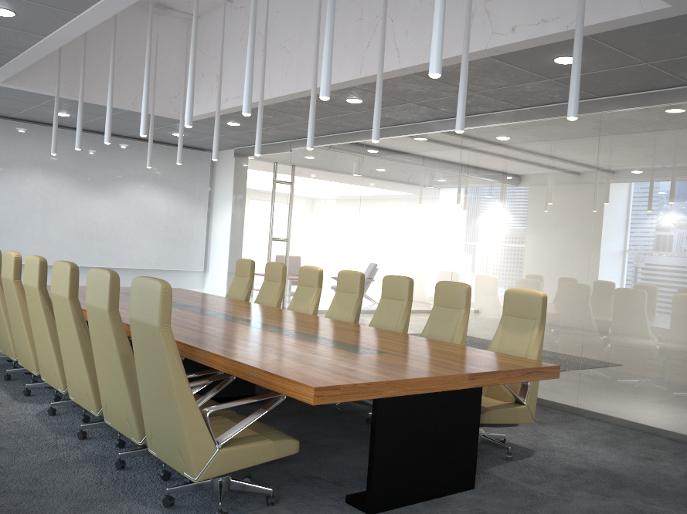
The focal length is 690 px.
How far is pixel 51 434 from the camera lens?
5.47 m

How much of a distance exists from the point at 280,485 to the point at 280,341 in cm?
112

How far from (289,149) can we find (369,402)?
642cm

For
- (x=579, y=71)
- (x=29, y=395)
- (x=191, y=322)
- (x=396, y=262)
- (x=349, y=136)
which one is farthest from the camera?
(x=349, y=136)

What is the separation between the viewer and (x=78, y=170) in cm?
1264

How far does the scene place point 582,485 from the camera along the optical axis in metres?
5.11

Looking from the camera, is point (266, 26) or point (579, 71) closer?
point (579, 71)

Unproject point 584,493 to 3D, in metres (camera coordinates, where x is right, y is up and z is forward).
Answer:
(1.75, -1.72, 4.94)

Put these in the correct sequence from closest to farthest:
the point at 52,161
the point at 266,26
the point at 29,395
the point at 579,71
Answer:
1. the point at 579,71
2. the point at 29,395
3. the point at 266,26
4. the point at 52,161

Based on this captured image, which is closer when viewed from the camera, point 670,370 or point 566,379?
point 670,370

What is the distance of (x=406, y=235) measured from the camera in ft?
32.2

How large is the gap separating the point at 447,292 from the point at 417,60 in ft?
7.52

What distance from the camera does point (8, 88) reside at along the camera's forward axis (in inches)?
370

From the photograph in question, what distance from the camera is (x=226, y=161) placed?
46.2ft

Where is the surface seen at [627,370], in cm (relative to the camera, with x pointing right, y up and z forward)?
(297, -119, 713)

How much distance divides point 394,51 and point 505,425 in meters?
3.82

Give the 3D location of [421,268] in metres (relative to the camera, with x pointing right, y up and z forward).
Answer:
(1.09, -0.16, 9.54)

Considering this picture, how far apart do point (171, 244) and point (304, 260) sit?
3.54m

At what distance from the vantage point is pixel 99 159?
1287cm

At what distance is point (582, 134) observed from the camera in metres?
7.69

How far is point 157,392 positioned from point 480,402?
7.37 ft

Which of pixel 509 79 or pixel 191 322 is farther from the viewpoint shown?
pixel 509 79

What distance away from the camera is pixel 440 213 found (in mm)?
9319
